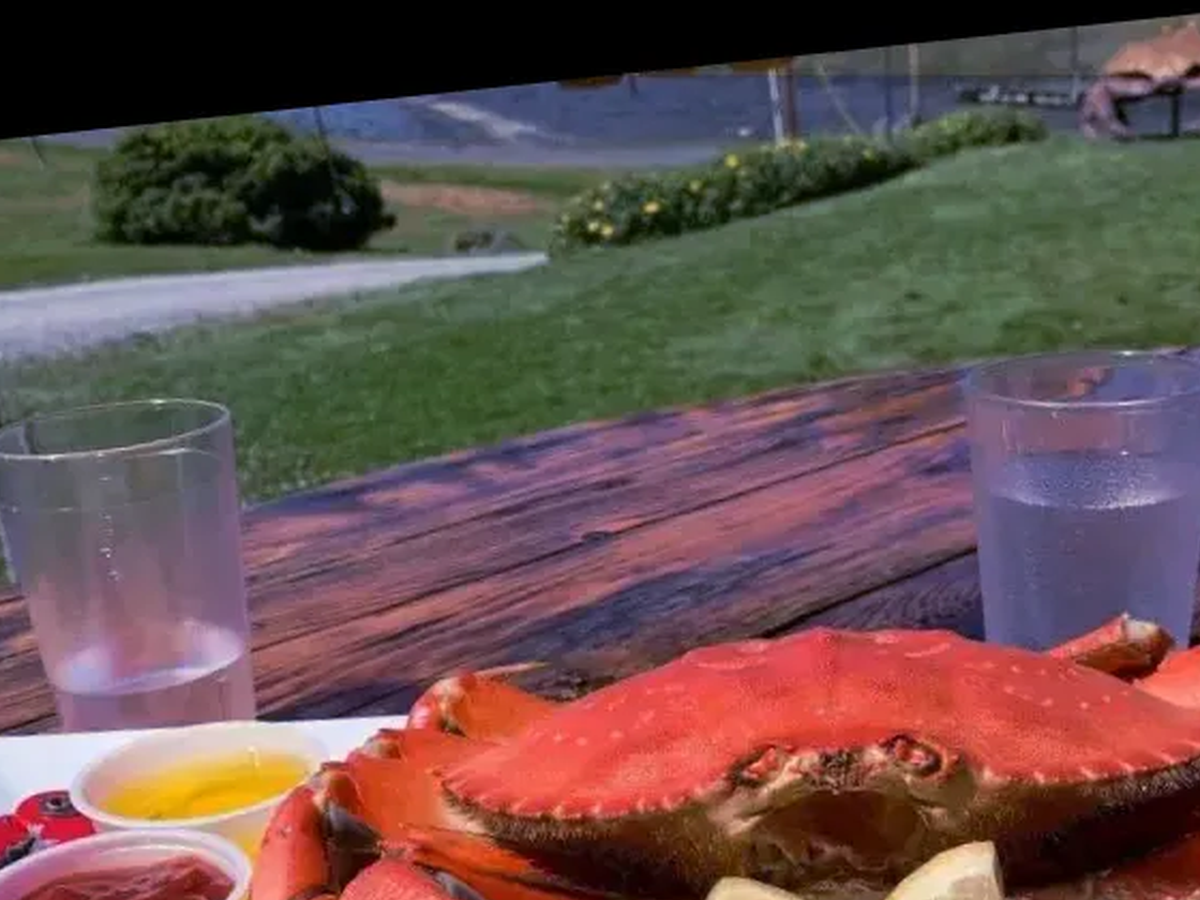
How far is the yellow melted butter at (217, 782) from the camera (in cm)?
43.1
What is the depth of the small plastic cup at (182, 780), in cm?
43.3
